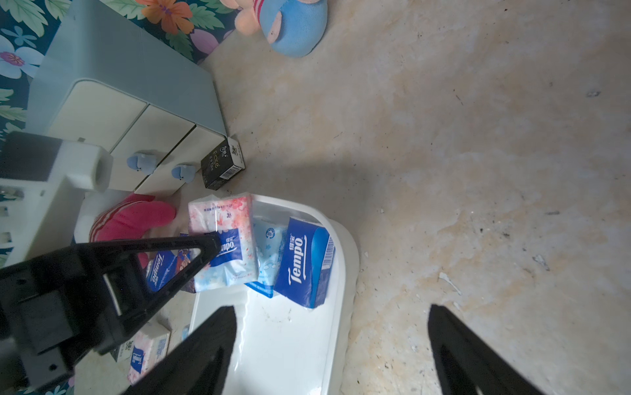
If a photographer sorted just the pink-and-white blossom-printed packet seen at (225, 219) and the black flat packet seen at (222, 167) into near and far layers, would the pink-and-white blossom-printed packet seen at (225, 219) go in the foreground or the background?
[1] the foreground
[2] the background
[1]
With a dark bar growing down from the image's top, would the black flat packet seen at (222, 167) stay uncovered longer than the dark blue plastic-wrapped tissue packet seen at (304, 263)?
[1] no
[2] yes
[1]
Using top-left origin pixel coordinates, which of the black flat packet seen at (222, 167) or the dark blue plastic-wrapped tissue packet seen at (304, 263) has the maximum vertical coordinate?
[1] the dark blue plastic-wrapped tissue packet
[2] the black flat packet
[1]
